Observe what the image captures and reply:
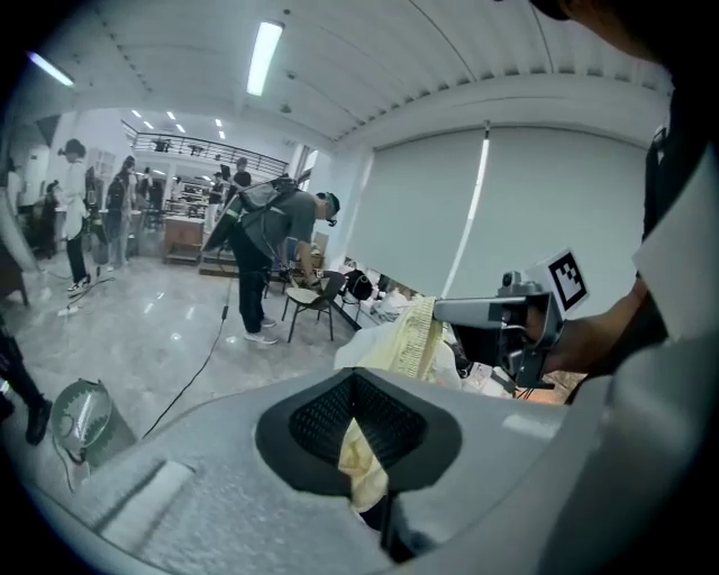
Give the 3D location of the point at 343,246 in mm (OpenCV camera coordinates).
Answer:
(-222, -631, 2716)

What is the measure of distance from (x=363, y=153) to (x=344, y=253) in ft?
5.461

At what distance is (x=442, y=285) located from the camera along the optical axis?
4.778 ft

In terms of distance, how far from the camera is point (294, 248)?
7.521ft

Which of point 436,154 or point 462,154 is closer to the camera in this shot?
point 462,154

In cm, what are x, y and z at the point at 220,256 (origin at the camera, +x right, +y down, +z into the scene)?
(-225.0, -47.3, 235.0)

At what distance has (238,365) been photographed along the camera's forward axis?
3.394ft

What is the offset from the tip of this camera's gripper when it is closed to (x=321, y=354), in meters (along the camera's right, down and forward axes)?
(-0.326, 0.578, 1.353)

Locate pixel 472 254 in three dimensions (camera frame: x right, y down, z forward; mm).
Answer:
(968, -259, 1251)

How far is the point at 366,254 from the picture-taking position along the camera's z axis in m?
2.335

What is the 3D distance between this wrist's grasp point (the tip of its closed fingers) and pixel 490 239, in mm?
1532

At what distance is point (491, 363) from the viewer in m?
0.177

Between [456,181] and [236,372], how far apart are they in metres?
2.468

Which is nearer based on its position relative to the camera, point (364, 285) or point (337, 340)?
point (337, 340)

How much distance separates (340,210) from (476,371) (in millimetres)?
2702

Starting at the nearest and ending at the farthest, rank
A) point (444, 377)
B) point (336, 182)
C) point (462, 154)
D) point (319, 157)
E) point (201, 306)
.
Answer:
point (444, 377) → point (462, 154) → point (201, 306) → point (336, 182) → point (319, 157)

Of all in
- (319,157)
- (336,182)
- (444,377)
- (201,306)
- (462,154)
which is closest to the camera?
(444,377)

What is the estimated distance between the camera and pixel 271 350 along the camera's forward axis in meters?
1.296

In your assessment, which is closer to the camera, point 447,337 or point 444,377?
point 444,377

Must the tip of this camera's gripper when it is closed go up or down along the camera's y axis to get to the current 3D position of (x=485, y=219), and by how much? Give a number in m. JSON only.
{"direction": "up", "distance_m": 0.598}

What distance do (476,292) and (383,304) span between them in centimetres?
86.3

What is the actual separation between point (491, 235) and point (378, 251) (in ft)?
4.312

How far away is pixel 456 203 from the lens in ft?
4.474

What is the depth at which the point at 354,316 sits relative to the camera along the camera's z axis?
6.843 feet

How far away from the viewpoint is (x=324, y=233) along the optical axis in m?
2.977

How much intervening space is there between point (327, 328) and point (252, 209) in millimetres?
1423

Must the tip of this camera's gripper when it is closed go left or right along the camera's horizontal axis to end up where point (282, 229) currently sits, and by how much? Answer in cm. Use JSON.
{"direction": "left", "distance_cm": 52.2}
